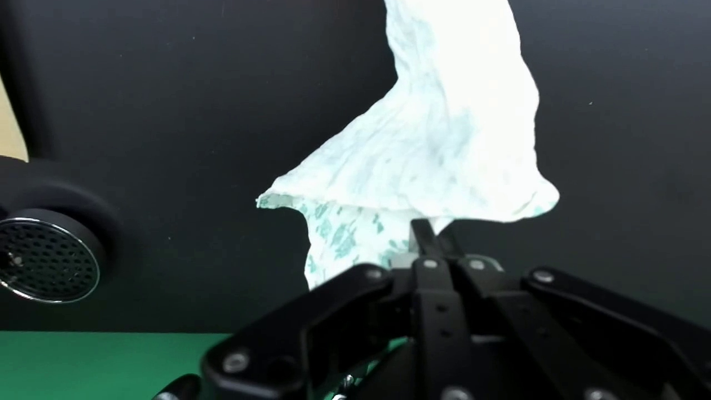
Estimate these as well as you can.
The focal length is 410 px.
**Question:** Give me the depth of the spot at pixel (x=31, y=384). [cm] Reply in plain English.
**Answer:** 38.4 centimeters.

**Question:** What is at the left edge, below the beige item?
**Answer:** It is a round, dark object with a perforated face and a shiny metal rim.

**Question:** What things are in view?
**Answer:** A white cloth with green marks, a round perforated metal-rimmed object, a beige item at the left edge, a black gripper, and a dark surface with a green area below it.

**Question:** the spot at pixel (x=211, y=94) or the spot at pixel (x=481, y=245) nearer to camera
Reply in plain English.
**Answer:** The spot at pixel (x=211, y=94) is nearer.

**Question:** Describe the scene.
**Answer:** A black robotic gripper reaches in from the bottom toward a crumpled, pale cloth with green marks. The cloth lies on a dark surface, with a round perforated object off to the left. A green area runs along the lower left.

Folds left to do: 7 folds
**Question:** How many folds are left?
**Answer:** There are 7 folds left to do.

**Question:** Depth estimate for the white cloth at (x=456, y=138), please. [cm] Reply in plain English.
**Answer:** 16.6 centimeters from the camera.

